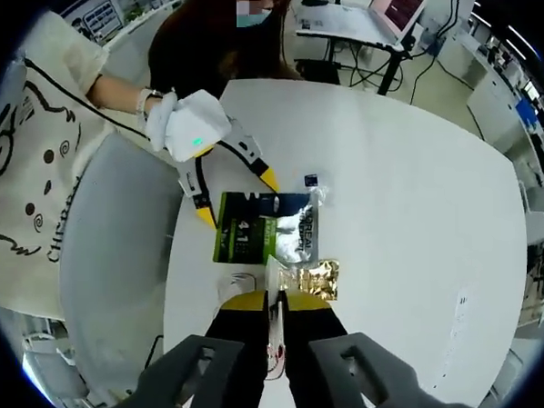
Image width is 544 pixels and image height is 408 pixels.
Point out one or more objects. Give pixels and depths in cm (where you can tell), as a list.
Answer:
- grey mesh chair (115,260)
- tiny blue-printed sachet (310,178): 31.5 cm
- white tube (274,287)
- gold sachet (317,279): 26.5 cm

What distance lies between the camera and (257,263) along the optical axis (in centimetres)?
27.6

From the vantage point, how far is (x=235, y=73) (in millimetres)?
521

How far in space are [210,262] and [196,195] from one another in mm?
108

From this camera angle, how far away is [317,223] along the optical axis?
291mm

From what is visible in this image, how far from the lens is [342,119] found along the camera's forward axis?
35.2 centimetres

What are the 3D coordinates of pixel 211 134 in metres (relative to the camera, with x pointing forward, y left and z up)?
(0.166, 0.057, 0.066)

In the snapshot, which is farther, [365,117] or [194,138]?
[365,117]

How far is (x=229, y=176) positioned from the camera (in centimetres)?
32.9

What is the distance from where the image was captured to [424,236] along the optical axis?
267mm

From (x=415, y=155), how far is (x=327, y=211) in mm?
245

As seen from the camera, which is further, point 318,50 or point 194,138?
point 318,50

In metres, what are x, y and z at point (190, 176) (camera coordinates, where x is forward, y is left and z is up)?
(0.244, 0.111, 0.037)

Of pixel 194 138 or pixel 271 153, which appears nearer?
pixel 194 138

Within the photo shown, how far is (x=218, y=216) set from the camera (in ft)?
1.004

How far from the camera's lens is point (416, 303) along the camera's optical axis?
0.760 feet

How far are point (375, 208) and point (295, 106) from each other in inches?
10.26

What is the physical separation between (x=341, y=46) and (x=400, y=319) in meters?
2.375
